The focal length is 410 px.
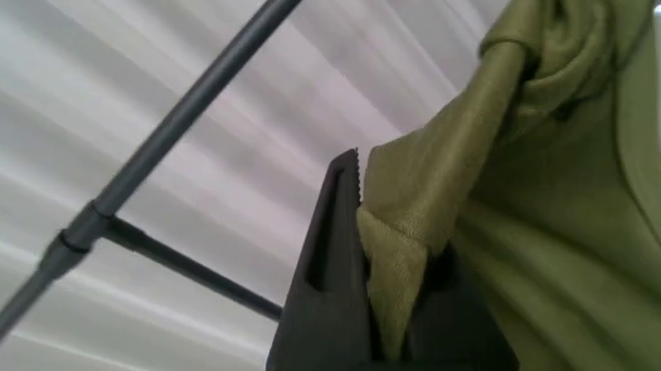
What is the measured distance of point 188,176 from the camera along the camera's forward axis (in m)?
1.050

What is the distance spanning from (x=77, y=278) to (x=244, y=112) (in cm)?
59.2

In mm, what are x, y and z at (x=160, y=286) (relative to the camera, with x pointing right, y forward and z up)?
(-475, 1144, -281)

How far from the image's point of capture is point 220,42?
90.6 cm

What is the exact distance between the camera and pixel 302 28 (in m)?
0.989

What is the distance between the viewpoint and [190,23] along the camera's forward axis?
863 millimetres

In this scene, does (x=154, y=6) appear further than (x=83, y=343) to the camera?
No

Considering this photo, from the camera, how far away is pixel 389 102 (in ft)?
3.831

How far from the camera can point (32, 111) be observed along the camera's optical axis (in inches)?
32.21

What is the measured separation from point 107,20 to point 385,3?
0.647 metres

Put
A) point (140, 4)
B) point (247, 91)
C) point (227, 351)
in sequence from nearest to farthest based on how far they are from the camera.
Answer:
1. point (140, 4)
2. point (247, 91)
3. point (227, 351)

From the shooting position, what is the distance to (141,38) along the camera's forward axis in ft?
2.750

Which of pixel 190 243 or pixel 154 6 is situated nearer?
pixel 154 6

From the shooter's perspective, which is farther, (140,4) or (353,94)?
(353,94)

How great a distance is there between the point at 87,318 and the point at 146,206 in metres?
0.361

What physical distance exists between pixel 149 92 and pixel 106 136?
13.7 cm

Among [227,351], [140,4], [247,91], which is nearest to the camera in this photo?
[140,4]

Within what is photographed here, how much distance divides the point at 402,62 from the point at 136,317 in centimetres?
104.3

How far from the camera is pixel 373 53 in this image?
108.5 cm

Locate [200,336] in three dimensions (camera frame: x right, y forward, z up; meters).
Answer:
(-0.406, 1.288, -0.474)

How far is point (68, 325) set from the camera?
107.6 centimetres

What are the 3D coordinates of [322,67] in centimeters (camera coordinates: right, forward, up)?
(-1.9, 105.3, 31.0)

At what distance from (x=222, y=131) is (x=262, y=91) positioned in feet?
0.475
